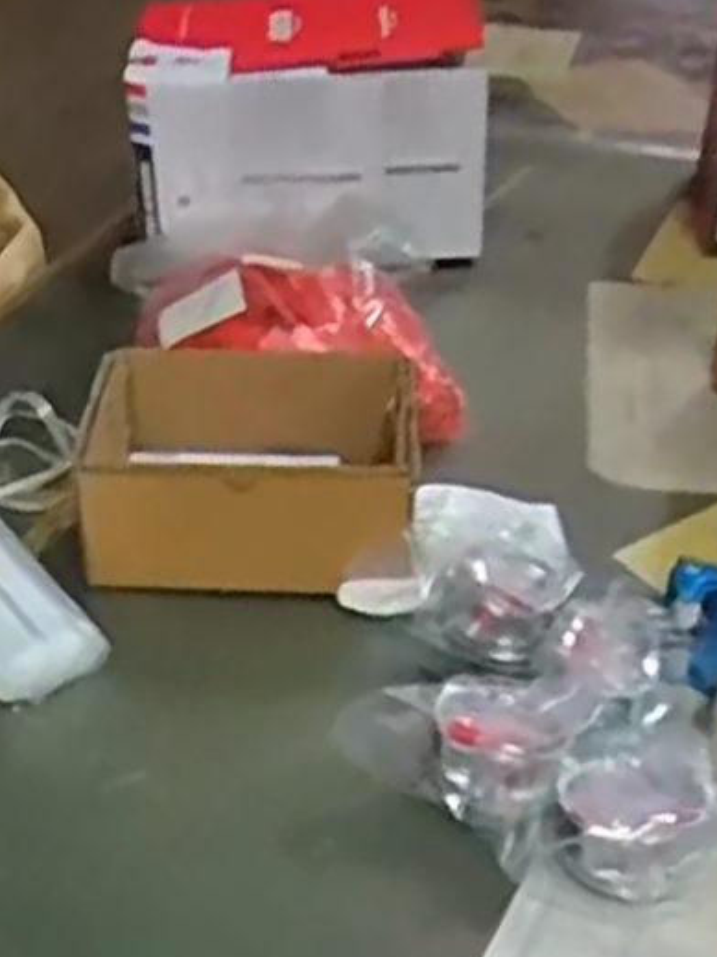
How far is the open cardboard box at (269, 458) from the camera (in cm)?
87.0
